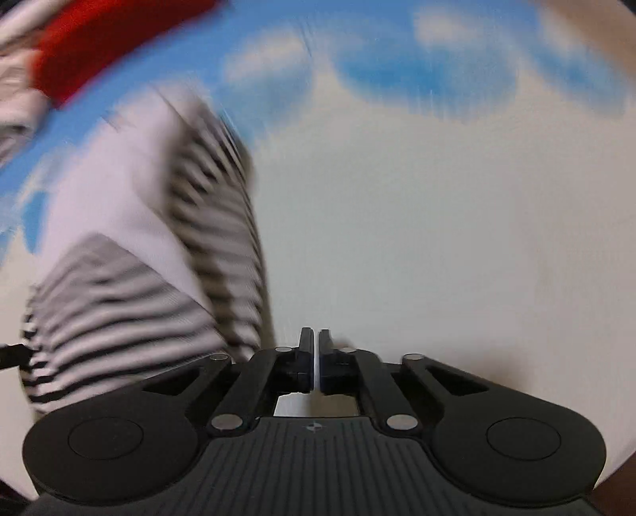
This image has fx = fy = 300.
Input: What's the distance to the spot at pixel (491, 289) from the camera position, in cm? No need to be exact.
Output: Roughly 19 cm
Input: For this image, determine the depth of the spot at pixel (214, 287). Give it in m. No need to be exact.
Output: Roughly 0.18 m
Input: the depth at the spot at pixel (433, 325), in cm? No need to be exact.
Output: Roughly 19 cm
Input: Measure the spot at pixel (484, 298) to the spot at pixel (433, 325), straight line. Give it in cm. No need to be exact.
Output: Roughly 4 cm
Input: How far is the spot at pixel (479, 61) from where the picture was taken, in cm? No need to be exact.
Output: Roughly 29 cm
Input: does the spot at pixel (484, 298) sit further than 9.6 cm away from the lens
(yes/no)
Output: Yes
